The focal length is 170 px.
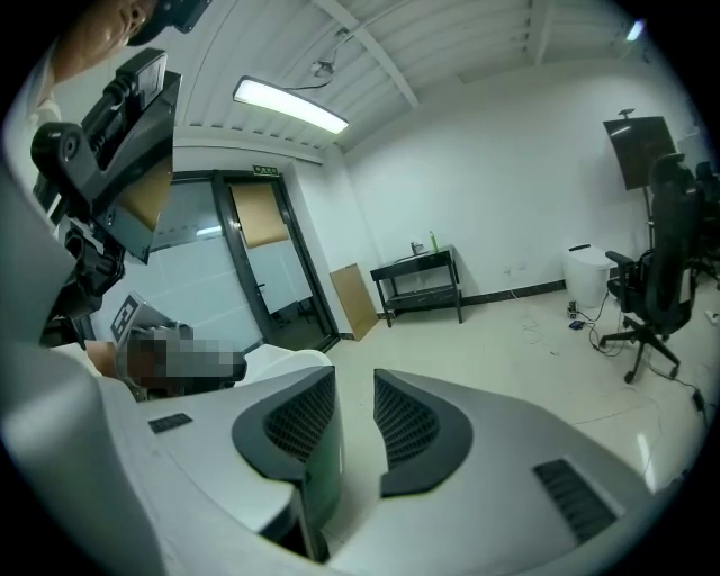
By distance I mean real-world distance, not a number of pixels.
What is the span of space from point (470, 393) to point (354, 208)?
2477mm

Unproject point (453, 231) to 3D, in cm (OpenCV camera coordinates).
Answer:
(115.4, -65.6, 182.8)

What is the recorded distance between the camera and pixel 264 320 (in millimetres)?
1672

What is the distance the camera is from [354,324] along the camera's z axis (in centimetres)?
222.5

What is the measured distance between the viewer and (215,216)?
4.721ft

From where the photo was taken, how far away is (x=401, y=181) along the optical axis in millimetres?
1973

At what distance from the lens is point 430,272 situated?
6.868 feet

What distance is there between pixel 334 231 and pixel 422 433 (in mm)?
2426

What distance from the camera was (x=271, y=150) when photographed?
1.64 m

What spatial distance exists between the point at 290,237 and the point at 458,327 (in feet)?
7.50

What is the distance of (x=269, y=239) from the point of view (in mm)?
1869

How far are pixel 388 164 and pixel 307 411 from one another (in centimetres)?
257.5

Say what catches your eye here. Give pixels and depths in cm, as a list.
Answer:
- bottle (434,244): 168.4 cm

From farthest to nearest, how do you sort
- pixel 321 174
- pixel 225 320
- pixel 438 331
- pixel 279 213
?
pixel 321 174
pixel 279 213
pixel 438 331
pixel 225 320

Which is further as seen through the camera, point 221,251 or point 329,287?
point 329,287

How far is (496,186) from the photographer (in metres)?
1.39

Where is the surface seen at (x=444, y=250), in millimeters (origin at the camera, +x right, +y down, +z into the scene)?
(871, -355, 1569)

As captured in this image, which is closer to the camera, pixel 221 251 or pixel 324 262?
pixel 221 251
